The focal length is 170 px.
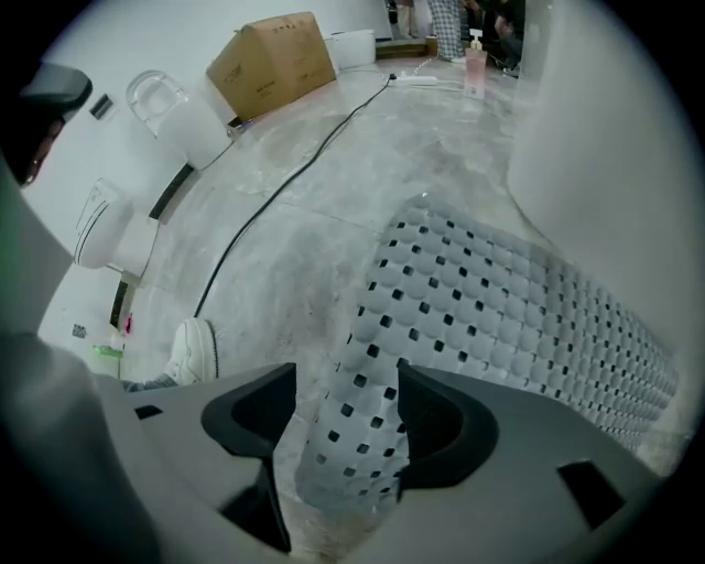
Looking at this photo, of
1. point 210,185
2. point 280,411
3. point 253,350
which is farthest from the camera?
point 210,185

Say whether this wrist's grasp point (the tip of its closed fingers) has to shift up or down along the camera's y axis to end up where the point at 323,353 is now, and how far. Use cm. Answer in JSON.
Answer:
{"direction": "down", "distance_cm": 2.9}

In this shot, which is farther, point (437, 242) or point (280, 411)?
point (437, 242)

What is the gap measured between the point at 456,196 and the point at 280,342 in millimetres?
331

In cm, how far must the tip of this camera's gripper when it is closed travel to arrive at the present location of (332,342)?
8.7

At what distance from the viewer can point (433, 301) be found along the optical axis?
0.168 m

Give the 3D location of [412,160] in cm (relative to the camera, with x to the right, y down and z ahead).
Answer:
(11.8, -23.1, 25.7)

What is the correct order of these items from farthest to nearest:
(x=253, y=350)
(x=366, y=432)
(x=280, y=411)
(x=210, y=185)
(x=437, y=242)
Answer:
1. (x=210, y=185)
2. (x=253, y=350)
3. (x=437, y=242)
4. (x=366, y=432)
5. (x=280, y=411)

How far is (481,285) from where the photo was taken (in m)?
0.158

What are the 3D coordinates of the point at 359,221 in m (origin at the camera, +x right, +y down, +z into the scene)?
(0.016, -0.093, 0.239)

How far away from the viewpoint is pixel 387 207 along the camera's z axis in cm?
23.4

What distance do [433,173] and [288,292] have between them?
305 millimetres

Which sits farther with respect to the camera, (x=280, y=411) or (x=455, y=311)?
(x=455, y=311)

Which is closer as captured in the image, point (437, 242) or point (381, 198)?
point (437, 242)

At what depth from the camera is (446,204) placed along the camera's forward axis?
20.7 centimetres

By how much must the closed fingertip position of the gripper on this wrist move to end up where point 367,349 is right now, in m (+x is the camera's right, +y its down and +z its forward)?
(0.026, 0.015, 0.061)

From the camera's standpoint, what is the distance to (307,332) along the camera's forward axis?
8.08 inches

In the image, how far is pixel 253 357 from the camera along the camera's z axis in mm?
216

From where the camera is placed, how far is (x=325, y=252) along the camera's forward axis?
0.237 m

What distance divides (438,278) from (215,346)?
0.370 metres

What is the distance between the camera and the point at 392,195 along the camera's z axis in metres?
0.239

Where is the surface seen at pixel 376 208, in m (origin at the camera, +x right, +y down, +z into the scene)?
(0.041, -0.115, 0.239)

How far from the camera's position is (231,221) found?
353mm

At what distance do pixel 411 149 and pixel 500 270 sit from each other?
11.13 inches

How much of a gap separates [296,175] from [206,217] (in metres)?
0.362

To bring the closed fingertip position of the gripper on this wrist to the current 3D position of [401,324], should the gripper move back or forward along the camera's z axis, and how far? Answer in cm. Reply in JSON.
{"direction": "forward", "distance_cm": 6.2}

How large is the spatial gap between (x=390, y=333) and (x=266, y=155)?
0.645 m
